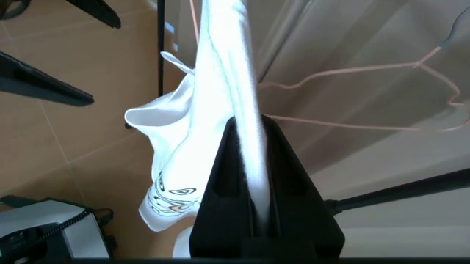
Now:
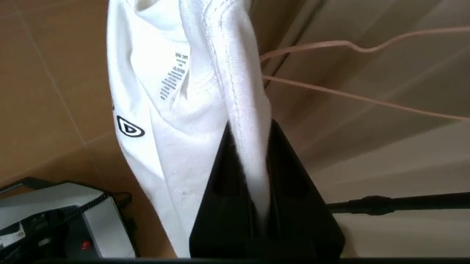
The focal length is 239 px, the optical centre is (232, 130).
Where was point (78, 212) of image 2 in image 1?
[58, 229]
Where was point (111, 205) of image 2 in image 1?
[92, 222]
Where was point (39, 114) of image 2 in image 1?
[23, 133]
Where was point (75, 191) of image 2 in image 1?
[56, 208]
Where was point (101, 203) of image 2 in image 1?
[82, 220]
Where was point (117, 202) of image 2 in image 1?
[98, 218]
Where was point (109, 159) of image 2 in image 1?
[92, 177]
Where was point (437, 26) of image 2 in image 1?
[374, 57]
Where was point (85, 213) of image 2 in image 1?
[65, 230]
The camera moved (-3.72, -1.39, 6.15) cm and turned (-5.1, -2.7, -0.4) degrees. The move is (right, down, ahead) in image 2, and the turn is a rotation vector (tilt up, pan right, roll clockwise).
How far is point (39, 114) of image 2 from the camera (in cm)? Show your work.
Match in image 1: (23, 133)
Lens distortion: small
Without the rotation = (23, 133) rotated by (5.1, 2.7, 0.4) degrees = (42, 111)
Parallax in x = 42 - 39 = 3 px, too small to triangulate
Depth ≈ 102.3 cm
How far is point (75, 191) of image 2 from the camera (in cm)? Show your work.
Match in image 1: (56, 208)
Lens distortion: small
Without the rotation = (56, 208) rotated by (5.1, 2.7, 0.4) degrees = (76, 182)
Parallax in y = 182 - 191 = -9 px, too small to triangulate
Depth ≈ 78.1 cm
